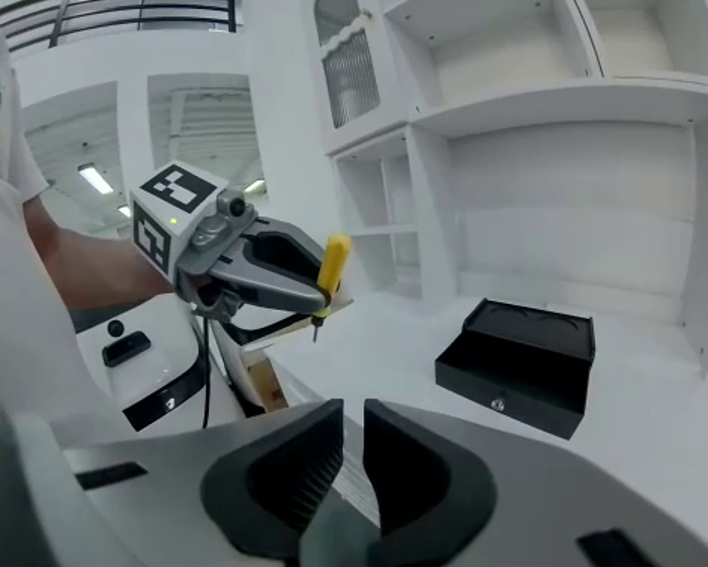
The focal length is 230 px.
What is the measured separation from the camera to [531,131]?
44.8cm

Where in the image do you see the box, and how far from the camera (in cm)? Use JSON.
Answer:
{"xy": [520, 364], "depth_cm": 34.3}

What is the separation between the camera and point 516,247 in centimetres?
57.6

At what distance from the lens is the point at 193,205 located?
16.4 cm

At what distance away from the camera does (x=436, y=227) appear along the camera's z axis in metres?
0.574

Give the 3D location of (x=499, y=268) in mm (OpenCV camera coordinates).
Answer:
(446, -50, 629)

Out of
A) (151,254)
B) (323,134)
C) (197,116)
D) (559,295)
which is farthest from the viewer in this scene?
(197,116)

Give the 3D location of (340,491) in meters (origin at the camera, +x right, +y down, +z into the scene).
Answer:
(-0.053, 0.776, 0.665)

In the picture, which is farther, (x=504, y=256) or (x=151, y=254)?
(x=504, y=256)

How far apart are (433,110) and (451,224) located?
32.2 centimetres

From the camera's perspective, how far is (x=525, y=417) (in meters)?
0.250

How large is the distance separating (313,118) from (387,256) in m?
0.784

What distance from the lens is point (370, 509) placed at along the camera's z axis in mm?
520

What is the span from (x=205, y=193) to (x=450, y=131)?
0.620 m

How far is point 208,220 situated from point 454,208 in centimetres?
67.3

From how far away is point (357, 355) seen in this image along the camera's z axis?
50.3 cm

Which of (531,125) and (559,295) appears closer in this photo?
(531,125)

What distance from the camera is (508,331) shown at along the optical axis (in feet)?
1.221
